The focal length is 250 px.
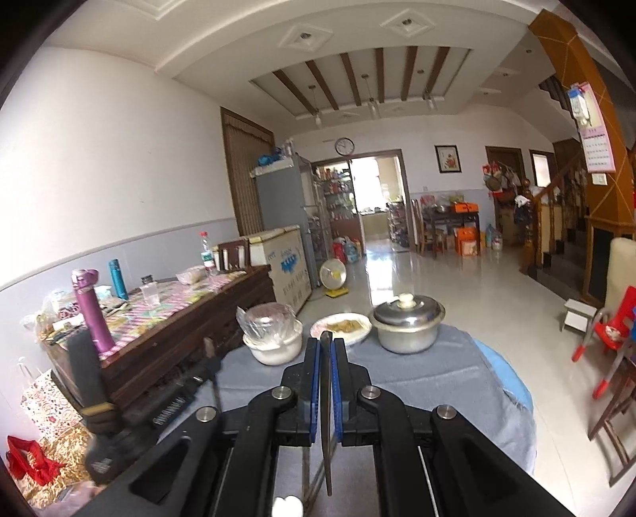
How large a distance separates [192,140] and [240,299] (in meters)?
1.958

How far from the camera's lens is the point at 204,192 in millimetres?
2092

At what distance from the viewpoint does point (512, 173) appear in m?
3.507

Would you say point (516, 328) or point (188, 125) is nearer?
point (516, 328)

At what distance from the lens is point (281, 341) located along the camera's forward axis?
63.8cm

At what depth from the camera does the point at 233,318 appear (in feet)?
2.865

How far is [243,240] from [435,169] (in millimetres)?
4073

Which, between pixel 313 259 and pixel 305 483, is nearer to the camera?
pixel 305 483

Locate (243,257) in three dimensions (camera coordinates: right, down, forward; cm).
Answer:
(-52.7, -15.5, 157.4)

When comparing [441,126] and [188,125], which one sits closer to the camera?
[188,125]

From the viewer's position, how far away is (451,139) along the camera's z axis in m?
3.677

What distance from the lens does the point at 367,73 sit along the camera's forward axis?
2.291 meters

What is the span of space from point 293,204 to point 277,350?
2651mm

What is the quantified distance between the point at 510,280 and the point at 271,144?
4.120 meters

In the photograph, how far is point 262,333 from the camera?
0.642 m

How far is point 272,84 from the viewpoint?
2281mm

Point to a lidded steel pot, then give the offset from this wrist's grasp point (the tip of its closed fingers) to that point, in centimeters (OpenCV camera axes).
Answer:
(405, 322), offset (21.1, 7.1, 46.4)

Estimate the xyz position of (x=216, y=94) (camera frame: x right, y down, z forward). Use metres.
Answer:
(-1.234, -2.175, 2.027)
